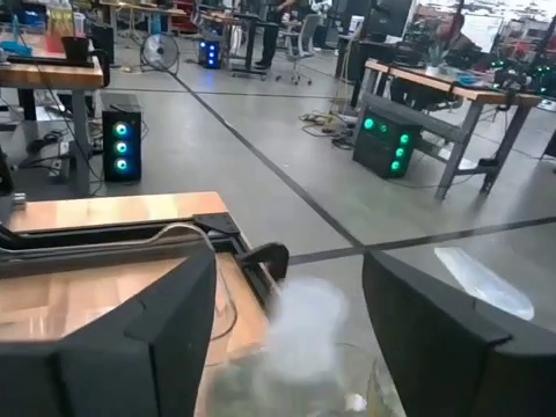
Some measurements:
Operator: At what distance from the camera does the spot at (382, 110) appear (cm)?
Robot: 343.4 centimetres
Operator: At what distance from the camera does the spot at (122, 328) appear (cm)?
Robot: 5.9 centimetres
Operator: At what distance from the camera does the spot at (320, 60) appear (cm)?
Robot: 624.3 centimetres
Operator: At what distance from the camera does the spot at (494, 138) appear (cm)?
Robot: 392.1 centimetres
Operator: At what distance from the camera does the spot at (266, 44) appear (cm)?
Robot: 588.2 centimetres
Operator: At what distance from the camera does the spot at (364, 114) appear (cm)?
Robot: 355.2 centimetres
